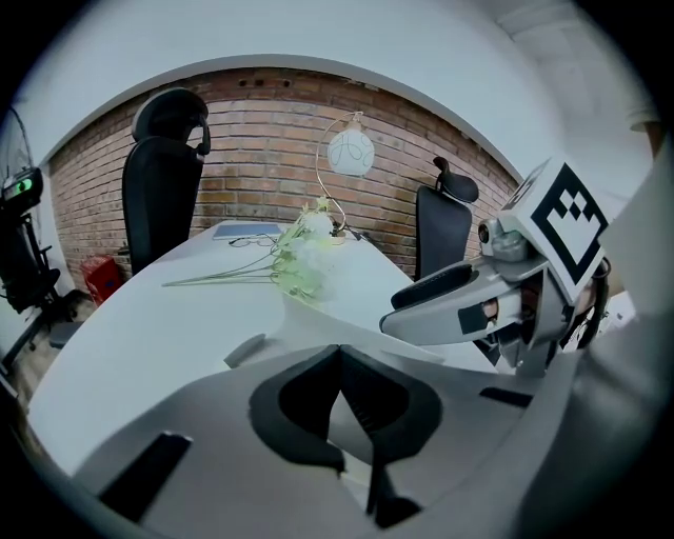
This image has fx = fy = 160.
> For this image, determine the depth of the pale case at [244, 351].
13.7 cm.
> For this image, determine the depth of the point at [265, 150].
54.6 cm.
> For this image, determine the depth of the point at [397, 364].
7.5 cm.
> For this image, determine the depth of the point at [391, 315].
12.4 cm.
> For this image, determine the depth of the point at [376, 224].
80.4 cm.
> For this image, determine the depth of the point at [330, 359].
9.0 cm.
